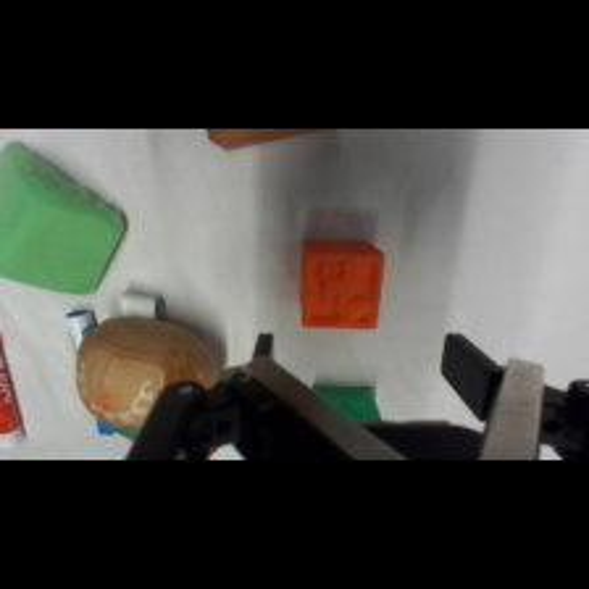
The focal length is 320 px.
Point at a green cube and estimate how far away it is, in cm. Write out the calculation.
Position in the image: (56, 235)
Opposite edges: (19, 280), (69, 179)
Apparent size = √((69 − 19)² + (280 − 179)²) = 113 px
Actual size ≈ 8.1 cm
Distance = focal length × actual size ÷ apparent size = 320 × 8.1 ÷ 113 = 22.9 cm
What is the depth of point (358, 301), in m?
0.215
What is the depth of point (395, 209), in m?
0.248
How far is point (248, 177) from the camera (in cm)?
24.2
